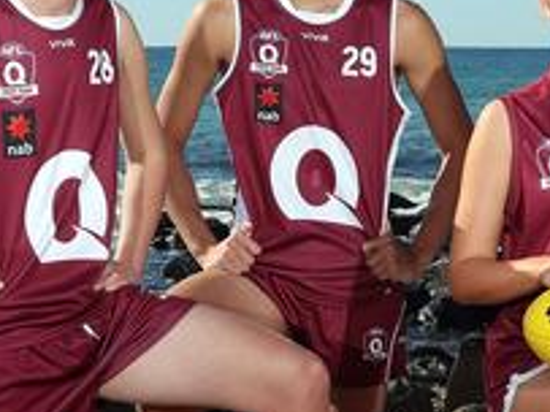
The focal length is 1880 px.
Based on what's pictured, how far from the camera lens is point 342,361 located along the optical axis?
5882mm

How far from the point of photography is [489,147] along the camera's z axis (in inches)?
196

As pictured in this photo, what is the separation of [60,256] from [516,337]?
1226mm

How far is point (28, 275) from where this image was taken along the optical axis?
16.5 ft

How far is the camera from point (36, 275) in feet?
16.5

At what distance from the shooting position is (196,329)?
509 centimetres

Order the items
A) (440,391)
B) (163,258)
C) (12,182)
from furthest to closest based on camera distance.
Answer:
1. (163,258)
2. (440,391)
3. (12,182)

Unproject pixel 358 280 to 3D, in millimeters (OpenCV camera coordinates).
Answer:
(260, 231, 5839)

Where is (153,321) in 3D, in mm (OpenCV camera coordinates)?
(-325, 309, 5113)

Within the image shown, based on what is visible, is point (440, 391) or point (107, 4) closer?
point (107, 4)

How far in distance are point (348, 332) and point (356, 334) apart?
30mm

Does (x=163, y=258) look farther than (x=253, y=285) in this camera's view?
Yes

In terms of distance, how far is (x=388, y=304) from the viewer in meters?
5.92

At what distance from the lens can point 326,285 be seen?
5802mm

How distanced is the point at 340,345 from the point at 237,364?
0.85 meters

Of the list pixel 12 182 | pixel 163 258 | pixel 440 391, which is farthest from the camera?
pixel 163 258

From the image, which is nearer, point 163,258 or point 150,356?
point 150,356

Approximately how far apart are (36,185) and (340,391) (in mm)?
1410

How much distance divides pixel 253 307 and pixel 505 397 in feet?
3.49

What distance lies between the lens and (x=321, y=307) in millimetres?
5800

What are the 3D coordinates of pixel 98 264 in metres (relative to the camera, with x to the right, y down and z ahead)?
(-0.47, 0.16, 5.14)

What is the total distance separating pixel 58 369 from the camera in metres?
5.04

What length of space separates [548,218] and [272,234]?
3.69 ft
